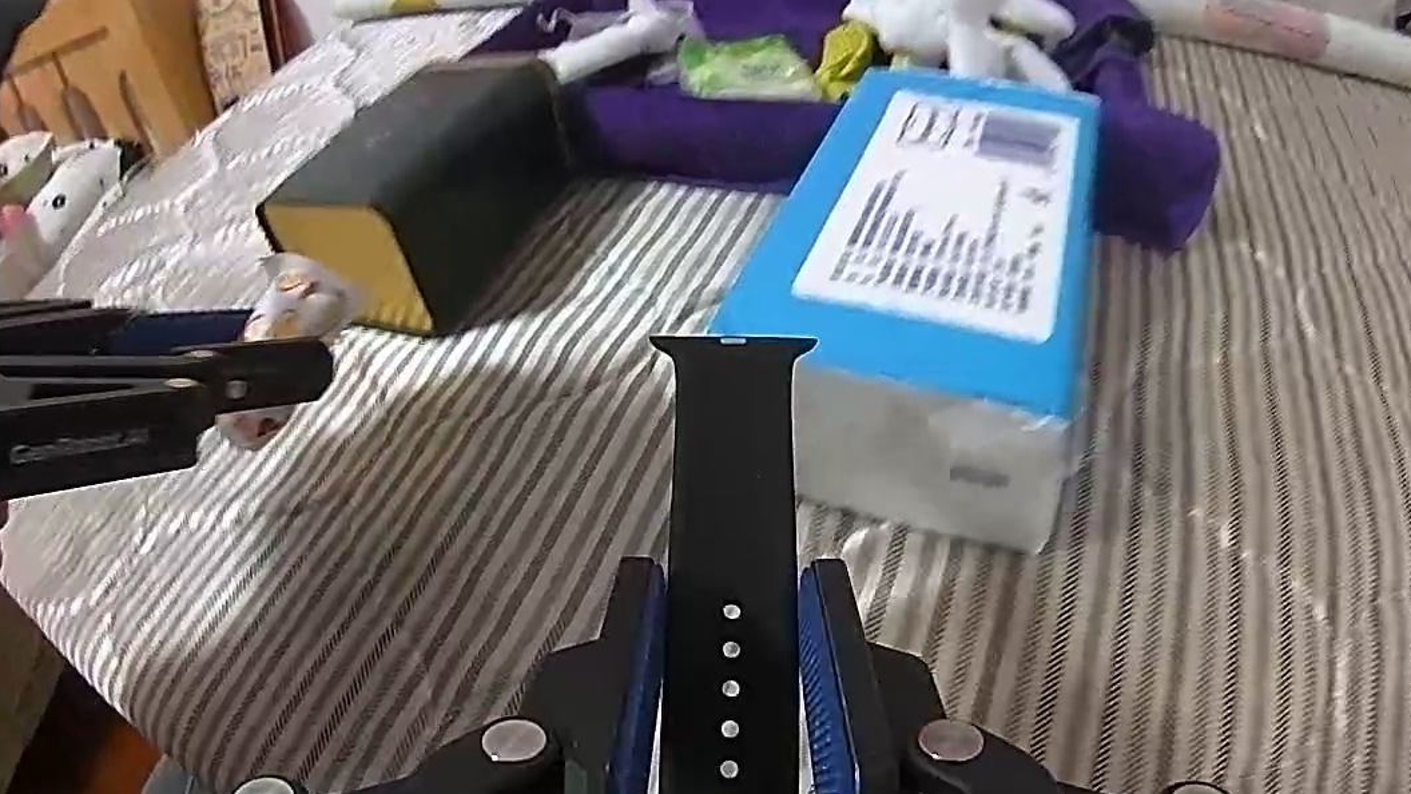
Input: With x growing to the right, is centre_x minus the purple cloth @ [1156, 173]'s x greater than zero?
[A] yes
[B] no
Output: [B] no
Input: If air were blown at the blue tissue pack from the photo's middle outward, which way would the blue tissue pack be pushed, left or right?
[A] right
[B] left
Output: [A] right
Input: After exchanging the two side halves of this picture, would the right half contain the blue tissue pack?
[A] no
[B] yes
Output: [A] no
